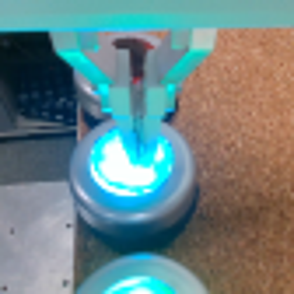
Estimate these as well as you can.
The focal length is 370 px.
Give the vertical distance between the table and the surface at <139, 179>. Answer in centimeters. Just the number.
4.4
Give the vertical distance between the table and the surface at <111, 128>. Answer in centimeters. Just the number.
4.3
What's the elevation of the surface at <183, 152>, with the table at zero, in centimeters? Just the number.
3.9
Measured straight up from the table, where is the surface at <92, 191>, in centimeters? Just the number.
4.2
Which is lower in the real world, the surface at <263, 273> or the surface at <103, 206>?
surface at <263, 273>
